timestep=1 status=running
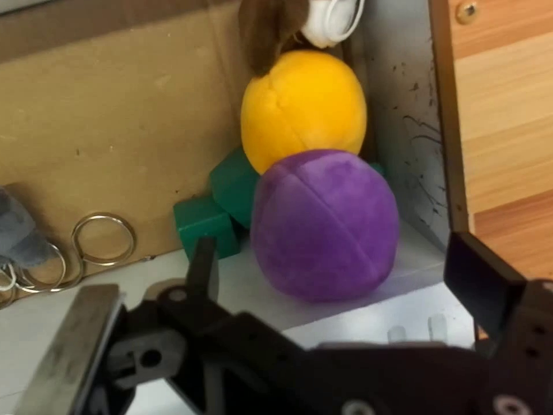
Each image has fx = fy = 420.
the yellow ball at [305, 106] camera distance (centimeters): 19.8
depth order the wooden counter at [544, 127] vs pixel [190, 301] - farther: wooden counter at [544, 127]
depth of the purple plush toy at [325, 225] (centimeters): 16.7
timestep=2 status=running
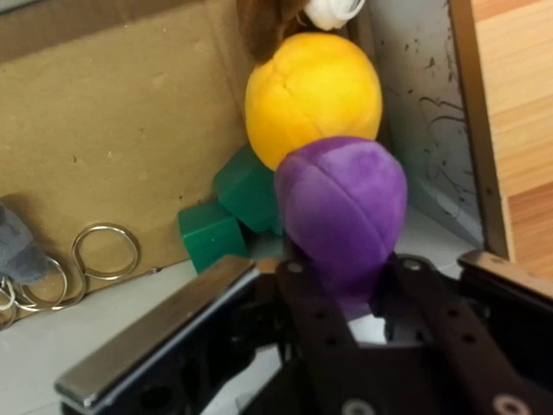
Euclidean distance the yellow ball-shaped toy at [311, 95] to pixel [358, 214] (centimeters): 6.6
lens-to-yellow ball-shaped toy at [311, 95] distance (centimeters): 17.4
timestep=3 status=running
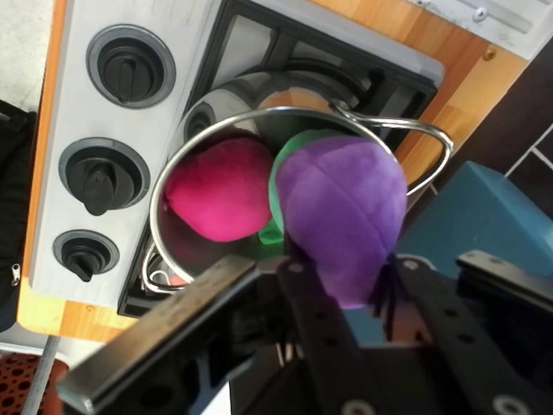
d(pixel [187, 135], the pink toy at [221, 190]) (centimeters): 3.5
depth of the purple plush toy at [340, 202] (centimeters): 13.3
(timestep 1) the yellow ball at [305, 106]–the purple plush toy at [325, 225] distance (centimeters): 6.3
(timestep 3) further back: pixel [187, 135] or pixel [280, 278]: pixel [187, 135]
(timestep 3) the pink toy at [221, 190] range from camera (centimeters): 22.8
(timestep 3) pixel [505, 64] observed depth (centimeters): 27.5
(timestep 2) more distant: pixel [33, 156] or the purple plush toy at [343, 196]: pixel [33, 156]
